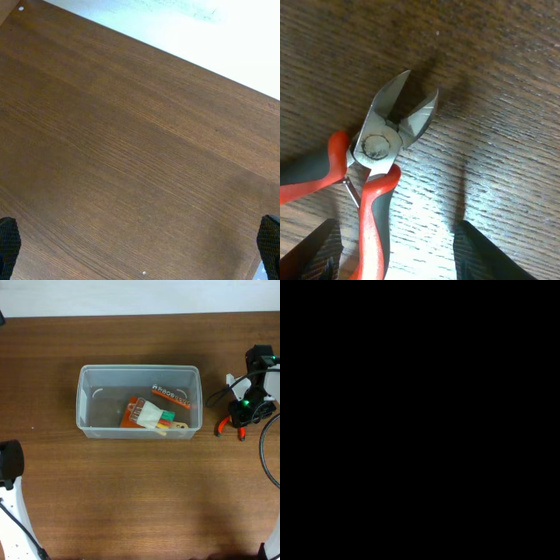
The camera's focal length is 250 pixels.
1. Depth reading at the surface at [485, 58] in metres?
0.072 meters.
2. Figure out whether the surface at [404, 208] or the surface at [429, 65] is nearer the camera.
The surface at [429, 65].
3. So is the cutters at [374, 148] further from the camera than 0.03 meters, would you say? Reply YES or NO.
YES.
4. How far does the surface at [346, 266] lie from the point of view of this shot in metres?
0.109 meters.
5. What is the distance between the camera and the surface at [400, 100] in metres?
0.076 meters.
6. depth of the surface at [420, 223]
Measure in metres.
0.100 meters.
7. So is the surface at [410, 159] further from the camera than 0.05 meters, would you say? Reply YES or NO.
YES.
